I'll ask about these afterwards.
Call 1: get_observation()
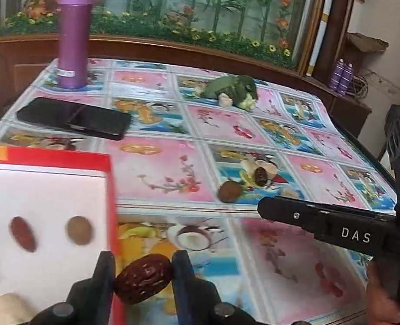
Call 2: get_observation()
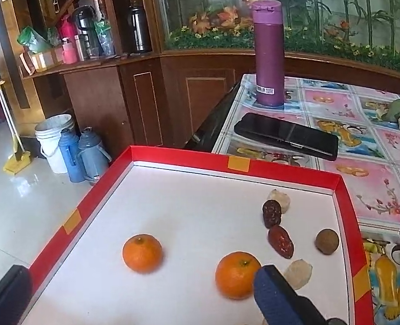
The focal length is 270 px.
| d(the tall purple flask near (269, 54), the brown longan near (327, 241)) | 40.4 centimeters |
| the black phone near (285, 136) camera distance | 40.2 centimeters |
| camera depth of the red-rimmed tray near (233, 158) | 30.4 centimeters |
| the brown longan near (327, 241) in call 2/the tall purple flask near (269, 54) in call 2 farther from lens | The tall purple flask |
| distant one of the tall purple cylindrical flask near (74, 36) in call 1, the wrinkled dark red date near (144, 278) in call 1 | The tall purple cylindrical flask |
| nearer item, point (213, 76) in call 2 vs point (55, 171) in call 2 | Point (213, 76) in call 2 |
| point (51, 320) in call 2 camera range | 15.3 centimeters |
